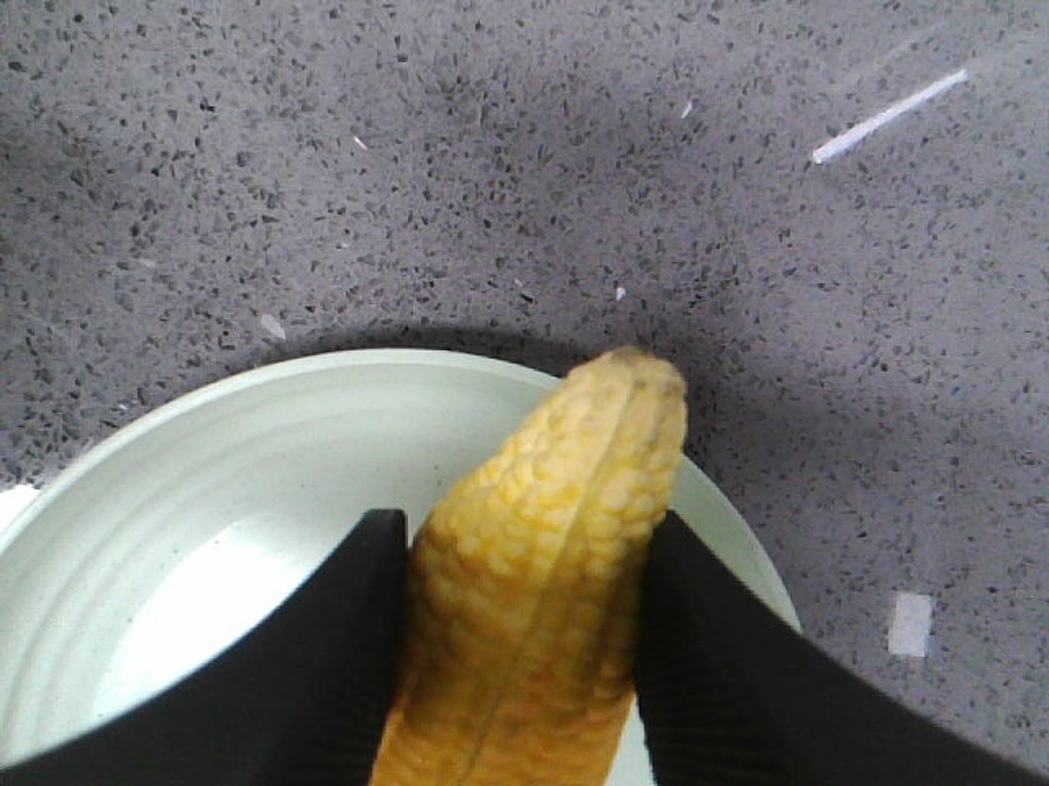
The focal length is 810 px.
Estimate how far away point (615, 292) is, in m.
0.216
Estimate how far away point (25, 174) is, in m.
0.190
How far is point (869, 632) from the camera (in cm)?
23.5
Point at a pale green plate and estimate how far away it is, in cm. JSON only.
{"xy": [187, 524], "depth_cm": 18.7}
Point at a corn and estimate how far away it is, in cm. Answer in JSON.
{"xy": [515, 691], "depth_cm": 10.4}
